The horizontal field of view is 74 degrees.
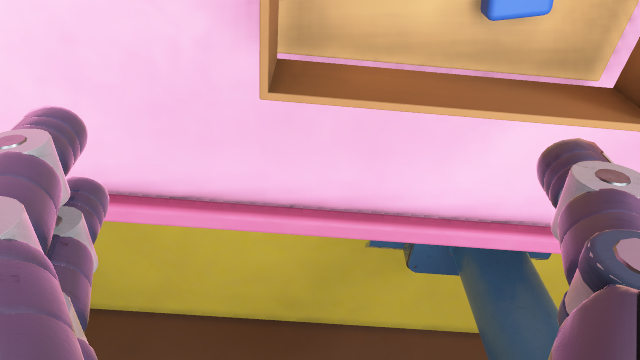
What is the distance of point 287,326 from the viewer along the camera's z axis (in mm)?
1725

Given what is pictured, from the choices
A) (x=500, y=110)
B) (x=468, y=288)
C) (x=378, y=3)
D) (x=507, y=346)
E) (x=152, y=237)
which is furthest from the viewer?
(x=152, y=237)

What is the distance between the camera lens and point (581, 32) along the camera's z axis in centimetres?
29.1

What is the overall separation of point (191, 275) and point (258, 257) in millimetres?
278

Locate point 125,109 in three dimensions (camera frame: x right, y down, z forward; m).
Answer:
(-0.154, -0.056, 0.336)

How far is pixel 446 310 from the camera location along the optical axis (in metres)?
1.693

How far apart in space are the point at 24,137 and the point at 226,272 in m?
1.548

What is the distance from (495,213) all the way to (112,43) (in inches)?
13.78

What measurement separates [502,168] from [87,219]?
0.333 metres

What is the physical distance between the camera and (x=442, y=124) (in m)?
0.341

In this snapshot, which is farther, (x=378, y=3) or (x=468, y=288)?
(x=468, y=288)

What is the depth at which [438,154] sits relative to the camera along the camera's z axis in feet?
1.173

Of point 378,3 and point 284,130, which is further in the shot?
point 284,130

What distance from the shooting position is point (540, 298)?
33.58 inches

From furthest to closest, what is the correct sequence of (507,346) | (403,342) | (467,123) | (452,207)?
1. (403,342)
2. (507,346)
3. (452,207)
4. (467,123)

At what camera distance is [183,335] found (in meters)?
1.652

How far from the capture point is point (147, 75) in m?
0.320

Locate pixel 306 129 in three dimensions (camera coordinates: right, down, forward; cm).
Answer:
(-1.1, -4.1, 34.5)

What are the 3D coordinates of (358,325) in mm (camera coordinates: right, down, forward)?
(160, 603, 1758)

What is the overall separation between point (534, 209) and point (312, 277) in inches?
49.76

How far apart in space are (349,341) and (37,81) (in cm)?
158.4

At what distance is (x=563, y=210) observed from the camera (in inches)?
4.10

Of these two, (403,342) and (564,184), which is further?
(403,342)
